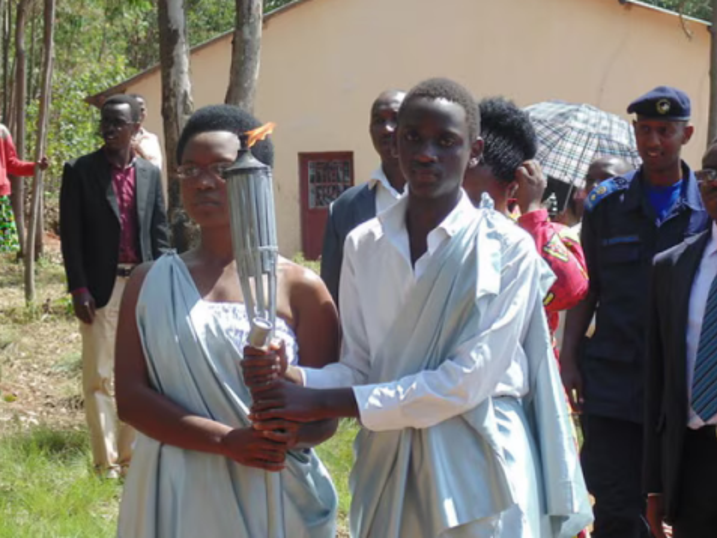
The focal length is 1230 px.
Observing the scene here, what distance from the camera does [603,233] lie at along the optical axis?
17.6 feet

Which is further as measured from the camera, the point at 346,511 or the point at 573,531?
the point at 346,511

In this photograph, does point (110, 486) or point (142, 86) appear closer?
point (110, 486)

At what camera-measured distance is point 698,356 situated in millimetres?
4053

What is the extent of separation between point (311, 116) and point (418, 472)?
21.7m

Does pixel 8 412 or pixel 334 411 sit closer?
pixel 334 411

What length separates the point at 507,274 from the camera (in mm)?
3310

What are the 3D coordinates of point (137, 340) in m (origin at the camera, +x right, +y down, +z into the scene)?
(-0.62, 0.20, 3.48)

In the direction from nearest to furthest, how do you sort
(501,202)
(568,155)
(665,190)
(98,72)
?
1. (501,202)
2. (665,190)
3. (568,155)
4. (98,72)

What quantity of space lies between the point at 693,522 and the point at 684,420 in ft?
1.15

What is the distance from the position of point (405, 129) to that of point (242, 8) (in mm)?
5075

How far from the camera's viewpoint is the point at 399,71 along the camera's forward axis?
24268 millimetres

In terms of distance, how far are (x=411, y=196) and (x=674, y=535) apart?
64.8 inches

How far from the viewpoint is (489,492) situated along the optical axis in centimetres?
321

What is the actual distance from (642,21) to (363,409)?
2069 centimetres

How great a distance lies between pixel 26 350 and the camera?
1079 centimetres

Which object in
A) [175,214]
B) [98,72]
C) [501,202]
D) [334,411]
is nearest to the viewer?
[334,411]

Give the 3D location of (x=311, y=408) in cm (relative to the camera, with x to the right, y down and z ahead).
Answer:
(-12, 36, 320)

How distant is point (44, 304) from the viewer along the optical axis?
1237 centimetres

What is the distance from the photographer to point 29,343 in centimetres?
1107

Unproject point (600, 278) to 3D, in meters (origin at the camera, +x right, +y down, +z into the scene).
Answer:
(1.07, 0.04, 5.40)

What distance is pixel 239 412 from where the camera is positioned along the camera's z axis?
3.40 meters

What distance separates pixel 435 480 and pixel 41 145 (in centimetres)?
997
